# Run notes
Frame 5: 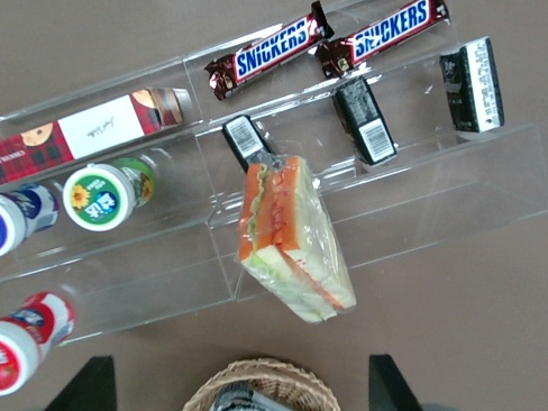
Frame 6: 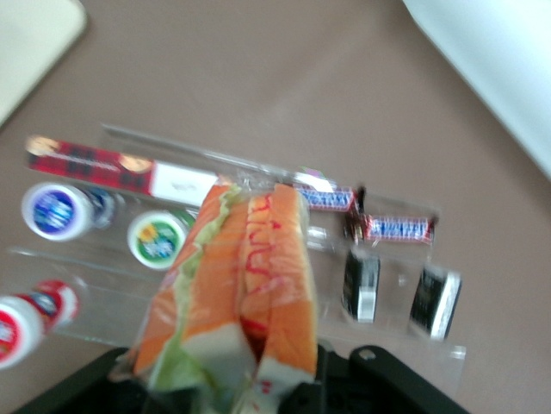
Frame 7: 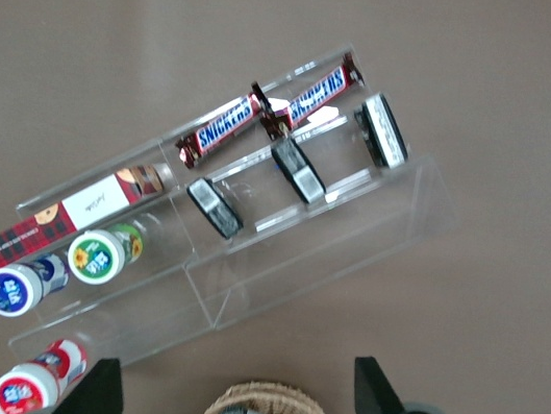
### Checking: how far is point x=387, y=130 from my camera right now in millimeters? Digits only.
423

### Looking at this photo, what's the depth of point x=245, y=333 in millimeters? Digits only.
593

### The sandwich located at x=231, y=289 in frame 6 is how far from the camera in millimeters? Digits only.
91

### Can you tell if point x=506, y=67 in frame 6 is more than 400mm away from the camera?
Yes

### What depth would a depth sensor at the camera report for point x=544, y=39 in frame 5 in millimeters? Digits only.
478

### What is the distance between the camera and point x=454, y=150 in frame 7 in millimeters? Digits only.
562

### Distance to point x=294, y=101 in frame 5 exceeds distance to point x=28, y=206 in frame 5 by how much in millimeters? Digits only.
100

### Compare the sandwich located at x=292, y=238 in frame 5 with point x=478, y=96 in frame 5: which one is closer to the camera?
sandwich located at x=292, y=238 in frame 5

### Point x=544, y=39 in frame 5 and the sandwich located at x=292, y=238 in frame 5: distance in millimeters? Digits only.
412

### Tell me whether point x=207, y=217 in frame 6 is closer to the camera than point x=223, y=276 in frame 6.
No

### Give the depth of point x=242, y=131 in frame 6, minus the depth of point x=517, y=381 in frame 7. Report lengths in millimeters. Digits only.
-79

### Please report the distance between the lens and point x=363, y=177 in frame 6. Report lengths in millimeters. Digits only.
522

